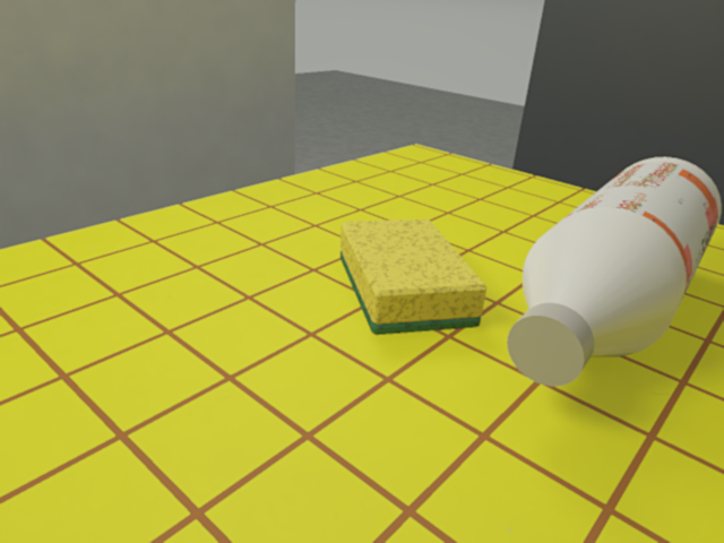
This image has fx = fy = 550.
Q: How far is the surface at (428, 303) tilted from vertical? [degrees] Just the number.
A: 0
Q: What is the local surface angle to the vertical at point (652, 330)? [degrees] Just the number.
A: 9
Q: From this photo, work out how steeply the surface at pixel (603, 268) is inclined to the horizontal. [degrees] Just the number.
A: 30
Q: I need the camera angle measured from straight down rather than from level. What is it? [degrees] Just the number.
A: 63
